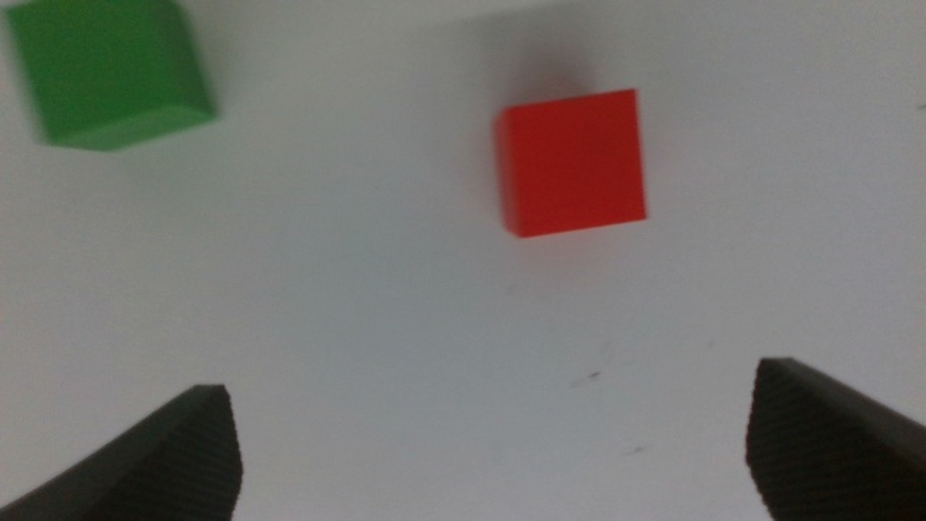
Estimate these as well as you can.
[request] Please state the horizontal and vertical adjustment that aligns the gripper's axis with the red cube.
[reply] 3.7 cm right, 1.5 cm up
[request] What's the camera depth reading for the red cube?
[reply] 24.3 cm
